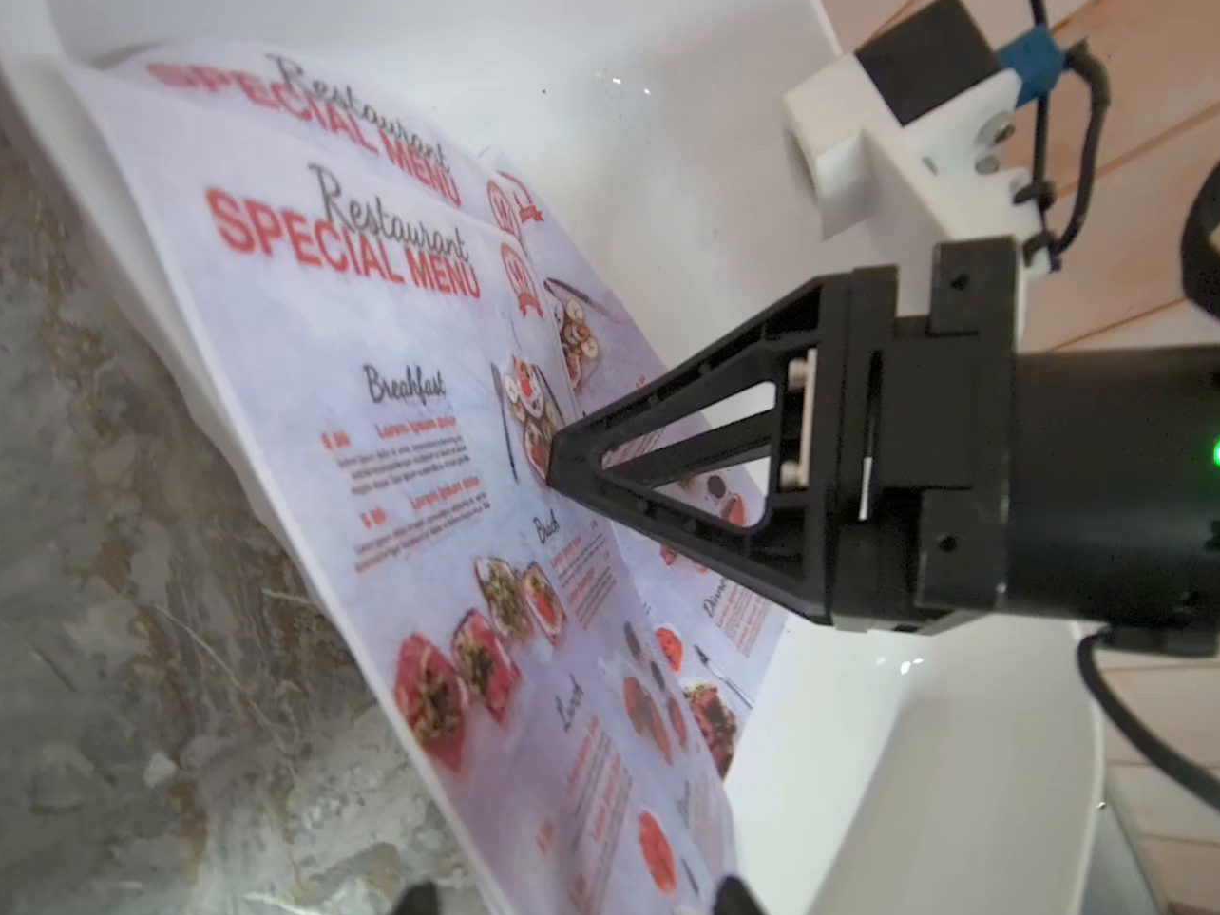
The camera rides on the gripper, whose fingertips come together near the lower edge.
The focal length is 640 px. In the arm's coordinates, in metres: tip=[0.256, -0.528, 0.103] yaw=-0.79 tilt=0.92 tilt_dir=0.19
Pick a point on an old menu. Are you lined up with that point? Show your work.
Old menu: at (409, 328)
Spot straight below the gripper: (533, 891)
Gap right in the image ≈ -0.020 m
Gap up in the image ≈ 0.100 m
Image right, in the arm's axes = (cos(yaw), sin(yaw)) = (cos(-0.79), sin(-0.79)) = (0.704, -0.710)
Image up, in the arm's axes = (-sin(yaw), cos(yaw)) = (0.710, 0.704)
Move = gap right × image right + gap up × image up = -0.020 × (0.704, -0.710) + 0.100 × (0.710, 0.704) = (0.057, 0.085) m
New position = tip + move = (0.256, -0.528) + (0.057, 0.085) = (0.313, -0.443) m
Distance to move = √(0.057² + 0.085²) = 0.102 m
Lined up (within 0.02 m)? 0.102 ≥ 0.02, so no
